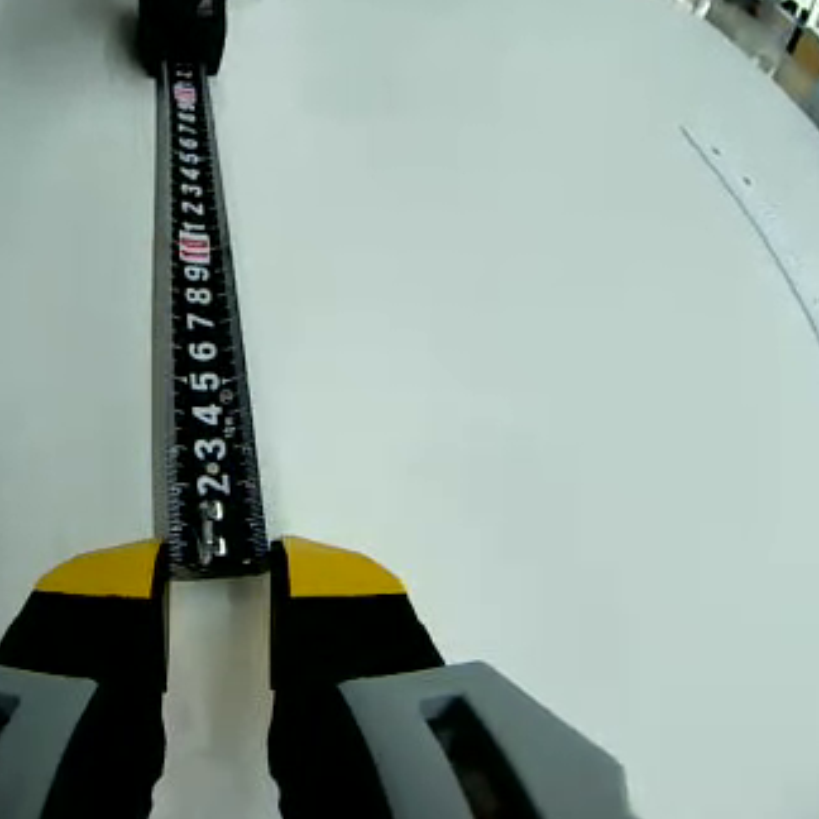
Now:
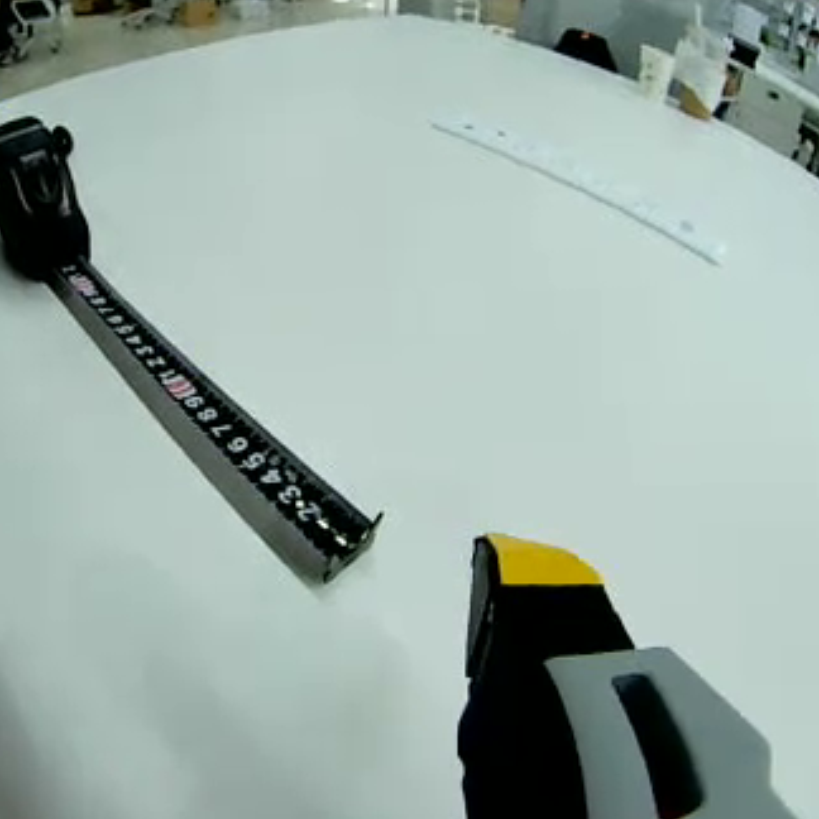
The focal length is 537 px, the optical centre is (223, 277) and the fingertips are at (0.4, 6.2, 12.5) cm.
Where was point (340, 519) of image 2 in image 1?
[239, 521]
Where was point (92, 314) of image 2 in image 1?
[169, 129]
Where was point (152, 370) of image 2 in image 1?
[181, 215]
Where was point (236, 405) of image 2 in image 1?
[235, 302]
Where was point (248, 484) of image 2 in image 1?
[172, 406]
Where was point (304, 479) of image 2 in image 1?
[239, 442]
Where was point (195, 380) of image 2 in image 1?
[218, 250]
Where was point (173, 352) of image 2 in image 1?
[218, 207]
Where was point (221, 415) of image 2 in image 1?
[213, 305]
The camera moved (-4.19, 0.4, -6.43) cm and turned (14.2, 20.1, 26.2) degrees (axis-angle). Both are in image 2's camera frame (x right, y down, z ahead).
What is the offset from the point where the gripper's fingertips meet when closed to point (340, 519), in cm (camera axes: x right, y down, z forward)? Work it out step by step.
Match in image 1: (239, 521)
Lens distortion: significant, but it mostly cancels in the depth
With the camera's turn undone = (239, 521) rotated by (-14.2, -20.1, -26.2) degrees = (201, 714)
Shift in y = 714 - 519 = 195 px
Pixels from centre = 714 - 277 = 437 px
Depth = (focal length * move down - pixels from centre * move ahead) / shift = (537 * 0.4 - 437 * (-6.43)) / 195 = (214.8 - (-2809.91)) / 195 = 3024.71 / 195 = 15.5 cm
Right of the camera: about 3.7 cm
Down from the camera: about 7.6 cm
Offset = (right, down, depth) - fingertips = (3.7, 7.6, 15.5) - (0.4, 6.2, 12.5) = (3.3, 1.4, 3.0) cm
Between the fingers? no
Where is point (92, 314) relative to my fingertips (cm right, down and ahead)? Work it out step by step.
Match in image 1: (169, 129)
Lens distortion: small
With the camera's turn undone = (169, 129) rotated by (-14.2, -20.1, -26.2) degrees = (-63, 341)
Shift in x = -63 - 92 = -155 px
Pixels from centre = -63 - 223 = -286 px
Depth = (focal length * move right - pixels from centre * move ahead) / shift = (537 * (-4.19) - (-286) * (-6.43)) / (-155) = (-2250.03 - 1838.98) / (-155) = -4089.01 / (-155) = 26.4 cm
Right of the camera: about -6.6 cm
Down from the camera: about 1.8 cm
Offset = (right, down, depth) - fingertips = (-6.6, 1.8, 26.4) - (0.4, 6.2, 12.5) = (-7.0, -4.4, 13.9) cm
Between the fingers? no
